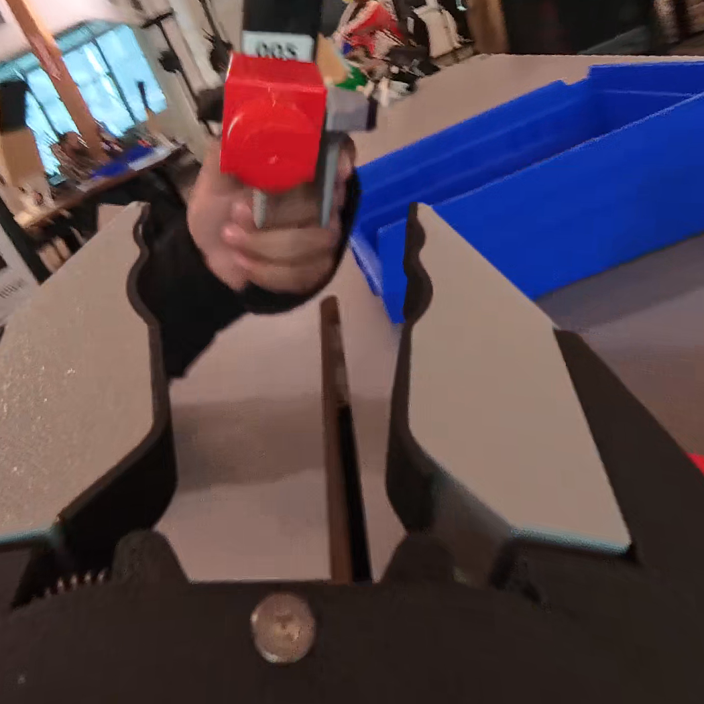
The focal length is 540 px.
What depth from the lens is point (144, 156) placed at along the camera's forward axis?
3.947 metres

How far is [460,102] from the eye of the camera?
112.6 centimetres

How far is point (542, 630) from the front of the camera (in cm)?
5.8

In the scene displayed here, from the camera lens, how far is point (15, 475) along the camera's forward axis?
0.216ft

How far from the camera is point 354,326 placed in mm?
484

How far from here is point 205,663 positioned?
52mm

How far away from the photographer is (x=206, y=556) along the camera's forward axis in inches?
12.87

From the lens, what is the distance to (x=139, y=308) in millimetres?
91

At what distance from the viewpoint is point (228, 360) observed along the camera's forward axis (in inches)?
20.62
